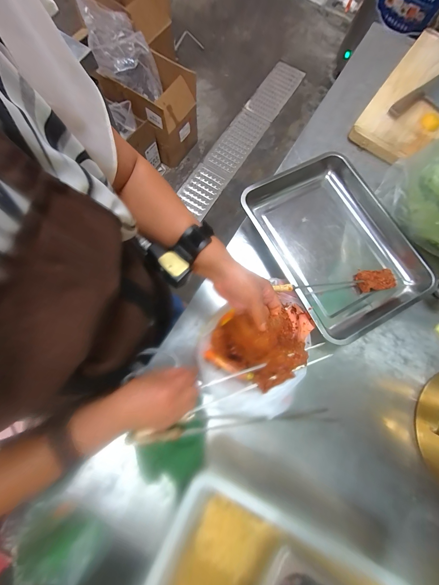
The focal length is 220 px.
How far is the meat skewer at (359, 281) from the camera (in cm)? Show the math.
Edge pixels: (274, 291), (392, 272)
True size ≈ 25.9 cm
Size in the image = √((392 - 274)² + (291 - 272)²) = 120 px
Distance = focal length · true size / size in the image = 220 · 25.9 / 120 = 47.5 cm
